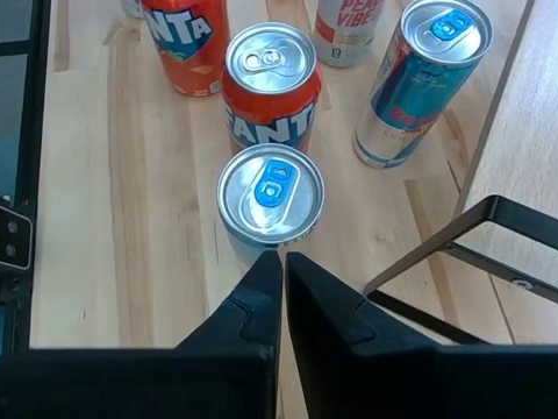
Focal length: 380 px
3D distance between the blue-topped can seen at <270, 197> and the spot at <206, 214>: 5.8 inches
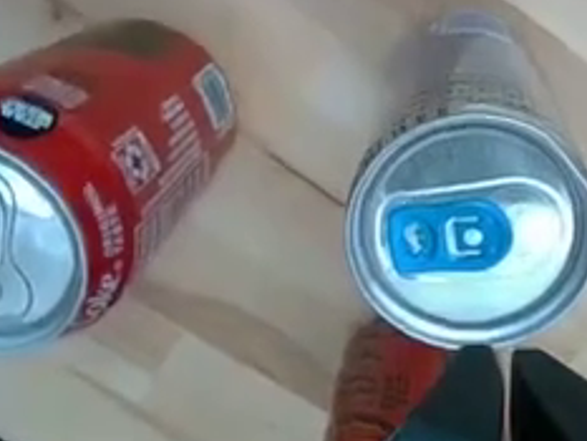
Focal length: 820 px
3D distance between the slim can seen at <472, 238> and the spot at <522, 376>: 3.0 inches
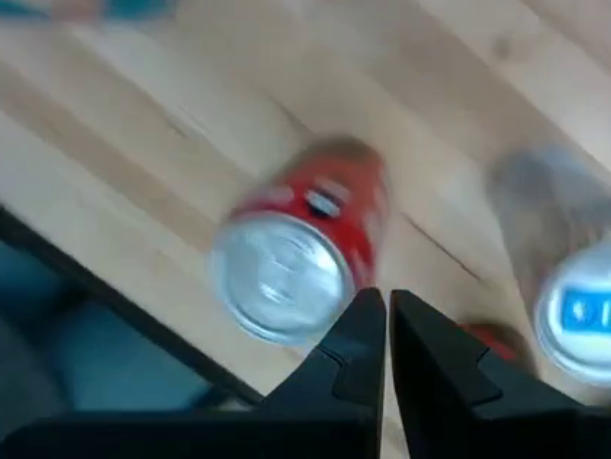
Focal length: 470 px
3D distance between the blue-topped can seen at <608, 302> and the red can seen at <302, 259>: 4.0 inches
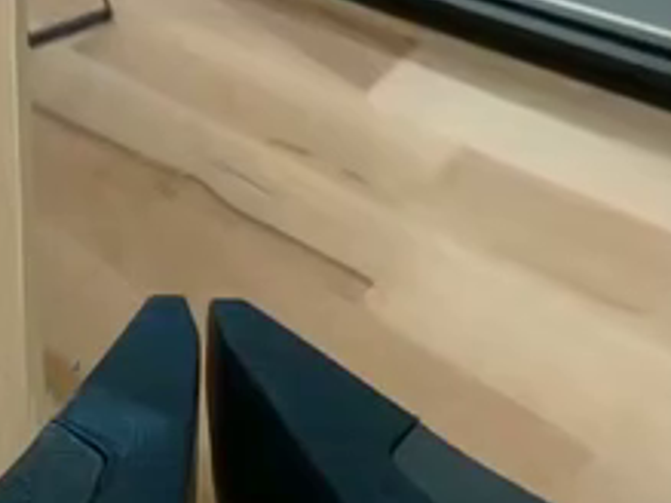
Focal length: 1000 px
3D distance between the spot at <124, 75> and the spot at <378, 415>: 16.0 inches
